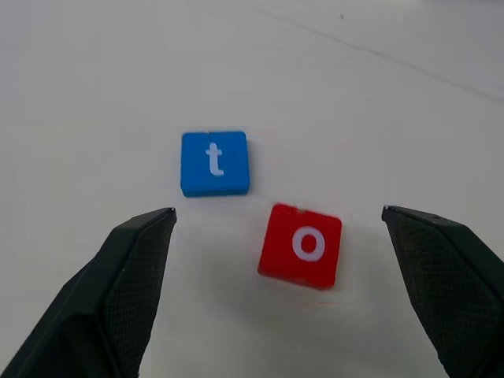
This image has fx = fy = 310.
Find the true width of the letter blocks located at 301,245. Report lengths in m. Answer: 0.031 meters
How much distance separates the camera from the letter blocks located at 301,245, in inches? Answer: 5.1 inches
